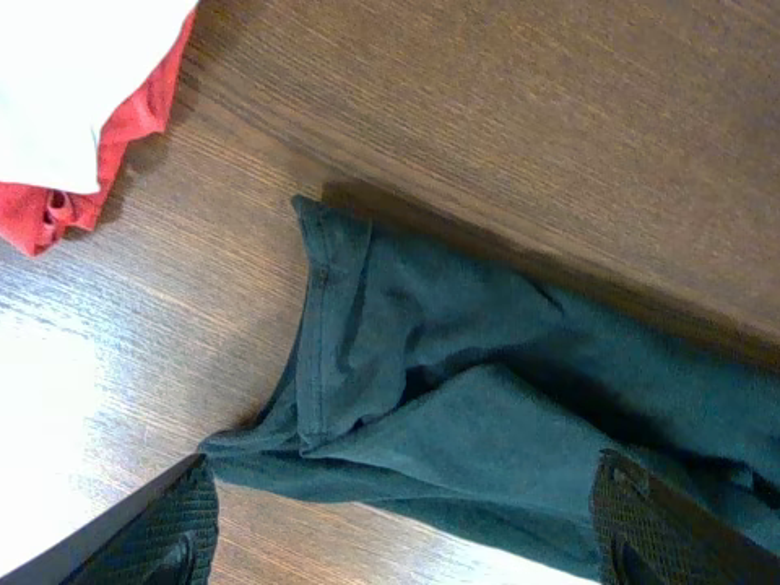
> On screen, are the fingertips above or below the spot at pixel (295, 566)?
The fingertips appear above the spot at pixel (295, 566) in the image.
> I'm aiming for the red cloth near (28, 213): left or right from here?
Confirmed: left.
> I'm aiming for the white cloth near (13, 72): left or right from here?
Confirmed: left.
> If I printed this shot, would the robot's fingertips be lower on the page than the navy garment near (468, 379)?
Yes.
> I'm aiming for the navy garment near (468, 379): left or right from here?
Confirmed: right.
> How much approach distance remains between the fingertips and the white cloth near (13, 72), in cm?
I'd say 17.9 centimetres.
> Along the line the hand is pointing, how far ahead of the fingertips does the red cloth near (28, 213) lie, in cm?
Around 18.3 centimetres forward.
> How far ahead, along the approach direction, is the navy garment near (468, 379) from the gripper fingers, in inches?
Estimated 6.6 inches.
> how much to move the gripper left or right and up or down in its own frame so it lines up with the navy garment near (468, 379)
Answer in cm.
It's 3.4 centimetres right and 9.7 centimetres down.
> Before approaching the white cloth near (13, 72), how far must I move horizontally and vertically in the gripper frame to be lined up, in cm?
Move 17.4 centimetres left and 5.9 centimetres up.
